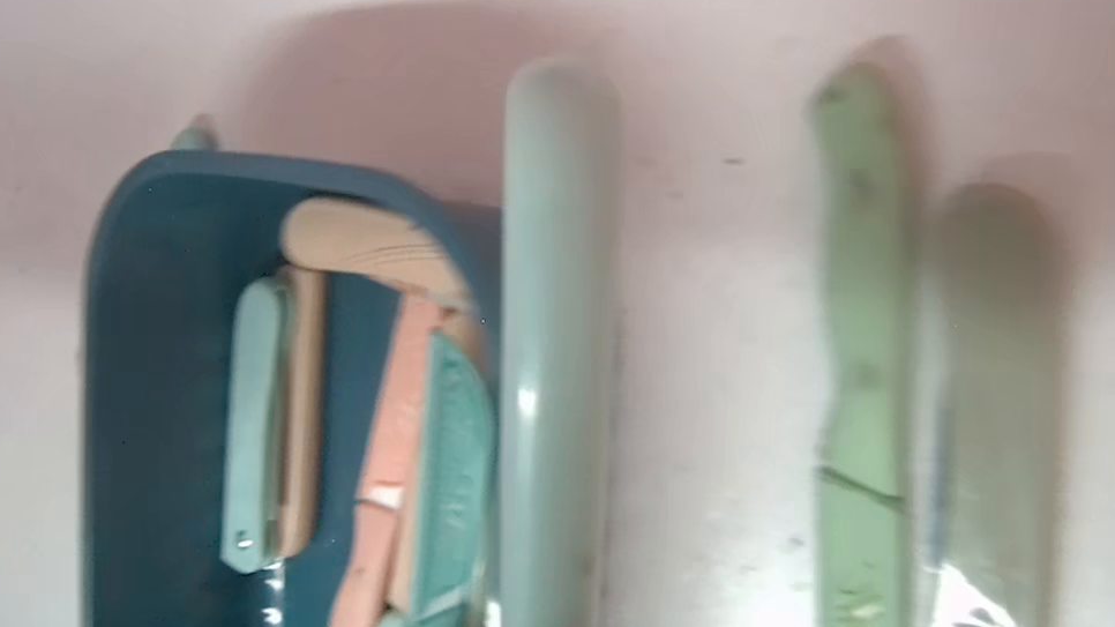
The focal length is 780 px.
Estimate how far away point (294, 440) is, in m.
0.273
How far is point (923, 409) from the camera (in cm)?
17.0
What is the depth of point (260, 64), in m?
0.298
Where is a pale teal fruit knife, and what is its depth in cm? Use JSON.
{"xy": [553, 341], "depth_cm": 8.4}
